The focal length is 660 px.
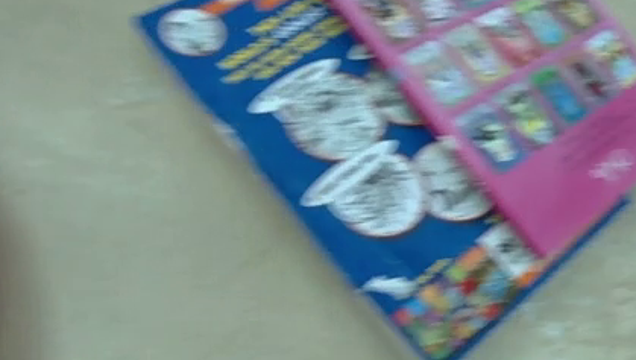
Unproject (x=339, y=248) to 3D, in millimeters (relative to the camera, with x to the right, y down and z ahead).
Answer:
(10, 28, 273)

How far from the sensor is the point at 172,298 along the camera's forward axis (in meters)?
0.296

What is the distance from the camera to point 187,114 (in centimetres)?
32.4

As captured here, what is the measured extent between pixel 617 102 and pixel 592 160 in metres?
0.041

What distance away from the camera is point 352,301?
0.295m

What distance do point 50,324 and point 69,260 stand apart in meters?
0.027

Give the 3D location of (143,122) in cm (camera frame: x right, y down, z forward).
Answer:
(-7.6, -2.5, 32.2)

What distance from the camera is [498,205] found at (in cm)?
26.8

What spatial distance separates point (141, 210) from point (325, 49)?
0.352 feet

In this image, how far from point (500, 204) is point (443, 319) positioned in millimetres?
53

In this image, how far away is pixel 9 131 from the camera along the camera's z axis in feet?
1.049

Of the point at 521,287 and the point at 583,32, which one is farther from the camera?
the point at 583,32

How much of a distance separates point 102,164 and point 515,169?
18.1cm

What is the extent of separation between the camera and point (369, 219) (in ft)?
0.914

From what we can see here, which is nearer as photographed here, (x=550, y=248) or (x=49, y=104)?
(x=550, y=248)

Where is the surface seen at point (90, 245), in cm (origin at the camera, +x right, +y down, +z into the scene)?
(-9.4, 2.9, 30.4)

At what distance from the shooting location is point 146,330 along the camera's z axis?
11.47 inches

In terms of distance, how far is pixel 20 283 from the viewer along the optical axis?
298 mm

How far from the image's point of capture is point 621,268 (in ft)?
0.984

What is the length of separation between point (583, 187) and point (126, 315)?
0.204 m
